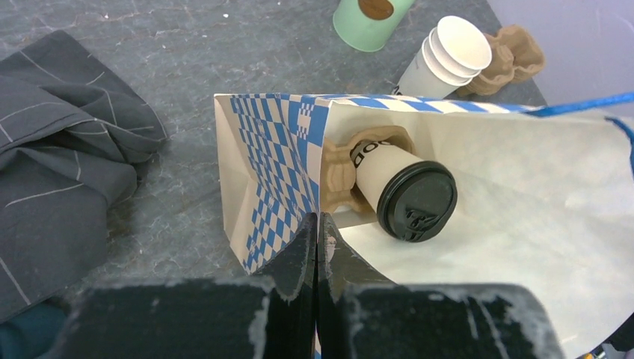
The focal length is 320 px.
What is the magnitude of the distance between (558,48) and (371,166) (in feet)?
2.101

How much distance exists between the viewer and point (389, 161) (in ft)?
1.079

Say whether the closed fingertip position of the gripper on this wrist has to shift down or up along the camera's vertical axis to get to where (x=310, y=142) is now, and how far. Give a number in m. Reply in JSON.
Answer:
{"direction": "up", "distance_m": 0.035}

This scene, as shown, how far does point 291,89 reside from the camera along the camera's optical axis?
483 millimetres

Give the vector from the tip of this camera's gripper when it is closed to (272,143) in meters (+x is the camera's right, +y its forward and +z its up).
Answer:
(-0.027, 0.039, 0.040)

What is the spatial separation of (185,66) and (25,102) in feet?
0.669

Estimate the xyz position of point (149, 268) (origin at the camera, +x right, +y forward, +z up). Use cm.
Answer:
(-18.2, 34.0, -9.4)

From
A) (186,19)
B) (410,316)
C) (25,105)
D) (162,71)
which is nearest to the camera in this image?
(410,316)

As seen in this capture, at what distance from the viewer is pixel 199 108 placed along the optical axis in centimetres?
42.3

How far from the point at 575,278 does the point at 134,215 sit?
0.421m

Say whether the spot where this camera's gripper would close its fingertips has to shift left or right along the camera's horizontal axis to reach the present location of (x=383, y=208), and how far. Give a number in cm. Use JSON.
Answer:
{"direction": "right", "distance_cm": 6.2}

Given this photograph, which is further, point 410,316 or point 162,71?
point 162,71

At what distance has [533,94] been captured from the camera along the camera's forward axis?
69.7 cm

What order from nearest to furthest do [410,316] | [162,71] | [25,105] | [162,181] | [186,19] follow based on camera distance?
[410,316] → [25,105] → [162,181] → [162,71] → [186,19]

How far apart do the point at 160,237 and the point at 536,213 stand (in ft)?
1.251

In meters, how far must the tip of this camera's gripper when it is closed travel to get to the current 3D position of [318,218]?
0.015

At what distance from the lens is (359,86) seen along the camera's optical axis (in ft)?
1.741

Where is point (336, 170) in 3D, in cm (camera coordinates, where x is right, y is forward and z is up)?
(1.7, 36.3, 1.2)

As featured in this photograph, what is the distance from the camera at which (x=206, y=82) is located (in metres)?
0.439

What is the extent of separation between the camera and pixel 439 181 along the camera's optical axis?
309 mm

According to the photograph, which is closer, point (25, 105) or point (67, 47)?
point (25, 105)

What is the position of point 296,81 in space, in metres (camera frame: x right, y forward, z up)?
(-0.039, 0.491, 0.150)

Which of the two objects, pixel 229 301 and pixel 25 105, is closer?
pixel 229 301

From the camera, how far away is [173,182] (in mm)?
379

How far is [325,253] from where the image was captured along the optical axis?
0.313ft

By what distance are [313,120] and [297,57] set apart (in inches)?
16.20

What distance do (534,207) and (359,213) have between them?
0.572 ft
